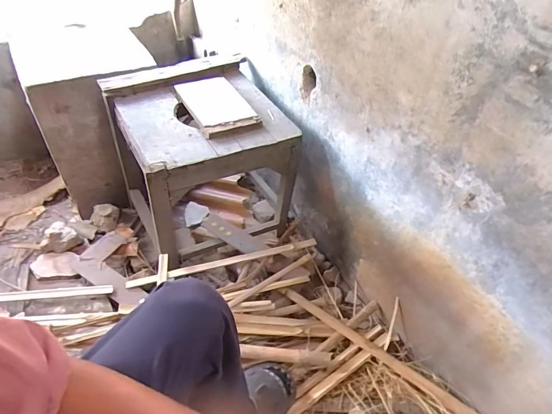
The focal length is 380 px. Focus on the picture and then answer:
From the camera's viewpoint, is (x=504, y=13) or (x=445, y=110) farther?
(x=445, y=110)

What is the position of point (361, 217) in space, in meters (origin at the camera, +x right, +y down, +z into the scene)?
(0.223, 0.027, 0.988)

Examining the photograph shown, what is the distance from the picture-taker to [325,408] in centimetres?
89.8

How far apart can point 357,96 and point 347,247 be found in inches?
17.60

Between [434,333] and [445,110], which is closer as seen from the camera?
[445,110]

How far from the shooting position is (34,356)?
381 mm

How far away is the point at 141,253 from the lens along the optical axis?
112.8 centimetres

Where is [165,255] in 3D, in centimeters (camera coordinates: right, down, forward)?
(-30.7, 13.6, 104.1)

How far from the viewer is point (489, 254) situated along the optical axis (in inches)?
27.84

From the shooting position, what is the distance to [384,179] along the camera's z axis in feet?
2.887

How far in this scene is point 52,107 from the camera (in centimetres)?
103.9

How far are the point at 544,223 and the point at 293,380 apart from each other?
0.626 m

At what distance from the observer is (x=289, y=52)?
1003mm

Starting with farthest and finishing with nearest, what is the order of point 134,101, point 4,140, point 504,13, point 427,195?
1. point 4,140
2. point 134,101
3. point 427,195
4. point 504,13

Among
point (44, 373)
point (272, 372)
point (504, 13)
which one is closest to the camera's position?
point (44, 373)

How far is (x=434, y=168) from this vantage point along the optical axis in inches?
29.34

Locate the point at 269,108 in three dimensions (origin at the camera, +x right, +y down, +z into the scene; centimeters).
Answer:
(-1.7, -27.8, 106.5)

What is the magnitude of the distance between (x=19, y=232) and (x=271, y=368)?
0.904m

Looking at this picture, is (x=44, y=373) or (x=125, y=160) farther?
(x=125, y=160)

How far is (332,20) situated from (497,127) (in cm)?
44.5

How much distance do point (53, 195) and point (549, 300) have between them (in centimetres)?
140.3

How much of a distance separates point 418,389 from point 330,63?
818mm

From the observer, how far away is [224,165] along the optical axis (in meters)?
0.931
